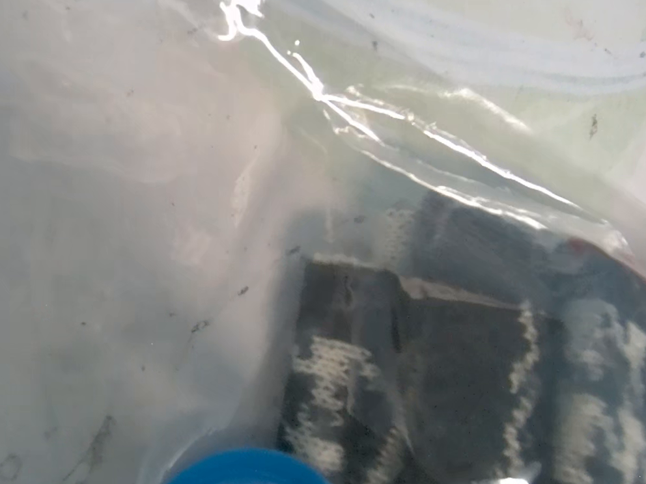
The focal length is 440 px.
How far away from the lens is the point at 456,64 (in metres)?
0.145

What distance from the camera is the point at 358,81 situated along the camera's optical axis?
0.126 meters

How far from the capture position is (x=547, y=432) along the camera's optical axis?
0.116m

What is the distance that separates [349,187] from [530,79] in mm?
80

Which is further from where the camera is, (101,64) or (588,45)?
(588,45)

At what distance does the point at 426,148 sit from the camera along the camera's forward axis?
0.449 ft

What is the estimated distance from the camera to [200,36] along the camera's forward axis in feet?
0.337

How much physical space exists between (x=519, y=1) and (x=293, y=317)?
4.91 inches

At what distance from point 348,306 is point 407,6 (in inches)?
3.30

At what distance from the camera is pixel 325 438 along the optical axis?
100mm

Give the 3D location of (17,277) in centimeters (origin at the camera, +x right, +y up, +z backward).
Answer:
(-6.2, -0.7, -7.9)

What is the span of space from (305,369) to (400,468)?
0.104 feet

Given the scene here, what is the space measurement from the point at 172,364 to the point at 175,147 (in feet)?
0.153

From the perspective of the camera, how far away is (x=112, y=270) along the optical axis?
89mm

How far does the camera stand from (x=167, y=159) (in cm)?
9.7

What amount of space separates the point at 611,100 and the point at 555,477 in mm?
131

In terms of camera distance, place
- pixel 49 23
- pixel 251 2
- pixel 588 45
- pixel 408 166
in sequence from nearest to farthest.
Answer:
pixel 49 23 < pixel 251 2 < pixel 408 166 < pixel 588 45

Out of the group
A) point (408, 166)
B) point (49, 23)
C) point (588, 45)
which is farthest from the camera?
point (588, 45)

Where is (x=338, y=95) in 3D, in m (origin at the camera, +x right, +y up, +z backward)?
(0.003, 0.036, -0.122)

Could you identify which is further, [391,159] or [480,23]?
[480,23]

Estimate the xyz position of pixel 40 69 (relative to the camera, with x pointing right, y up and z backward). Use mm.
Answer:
(-58, 33, -84)

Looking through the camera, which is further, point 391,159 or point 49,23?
point 391,159

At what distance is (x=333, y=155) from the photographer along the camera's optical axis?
4.72 inches
